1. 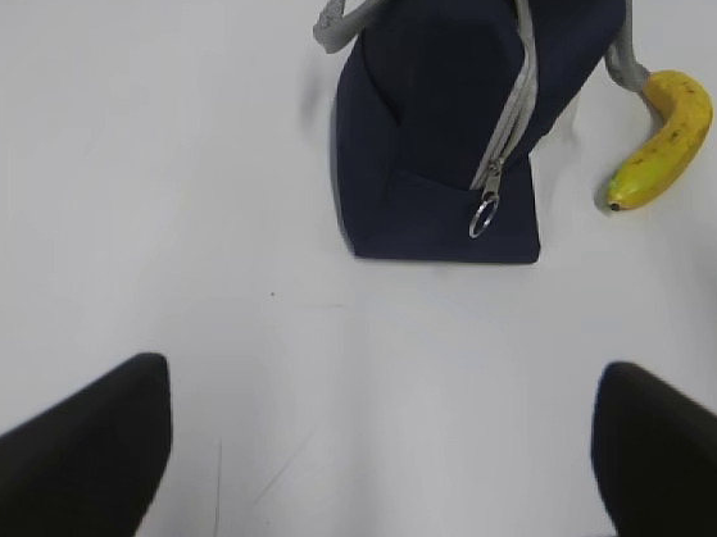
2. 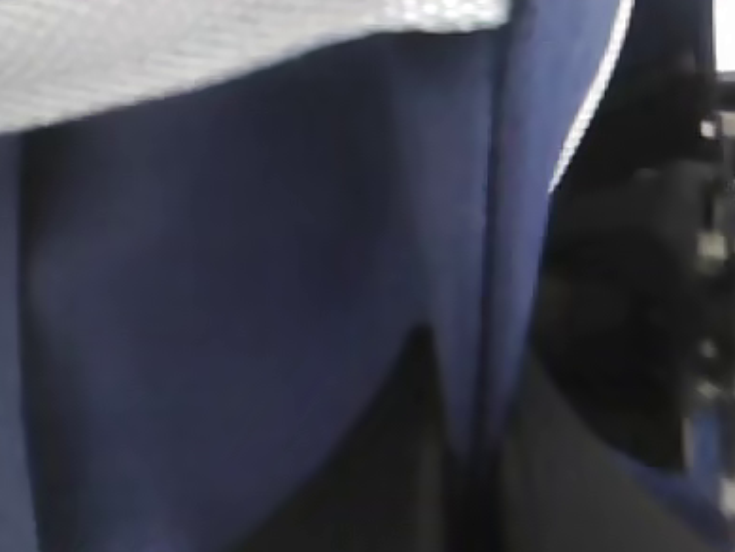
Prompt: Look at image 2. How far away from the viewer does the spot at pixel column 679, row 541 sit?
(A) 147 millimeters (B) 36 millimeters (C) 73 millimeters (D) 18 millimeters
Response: (C) 73 millimeters

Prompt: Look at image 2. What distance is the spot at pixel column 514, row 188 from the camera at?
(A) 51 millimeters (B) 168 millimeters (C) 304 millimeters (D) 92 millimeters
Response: (D) 92 millimeters

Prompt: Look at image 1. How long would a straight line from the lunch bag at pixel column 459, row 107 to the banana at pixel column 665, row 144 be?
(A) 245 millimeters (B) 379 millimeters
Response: (A) 245 millimeters

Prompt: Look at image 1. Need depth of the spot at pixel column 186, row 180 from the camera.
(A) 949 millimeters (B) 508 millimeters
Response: (B) 508 millimeters

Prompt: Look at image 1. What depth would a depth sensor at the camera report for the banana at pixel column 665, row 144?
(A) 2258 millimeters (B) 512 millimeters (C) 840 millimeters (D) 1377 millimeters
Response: (B) 512 millimeters

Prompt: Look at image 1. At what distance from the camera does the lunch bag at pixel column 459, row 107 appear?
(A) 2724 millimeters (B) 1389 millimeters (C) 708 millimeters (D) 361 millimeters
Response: (D) 361 millimeters

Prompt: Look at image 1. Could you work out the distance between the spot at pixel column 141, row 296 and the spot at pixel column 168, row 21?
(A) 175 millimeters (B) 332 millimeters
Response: (B) 332 millimeters

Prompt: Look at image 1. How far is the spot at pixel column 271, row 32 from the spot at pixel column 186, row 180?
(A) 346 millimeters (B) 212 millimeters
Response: (B) 212 millimeters

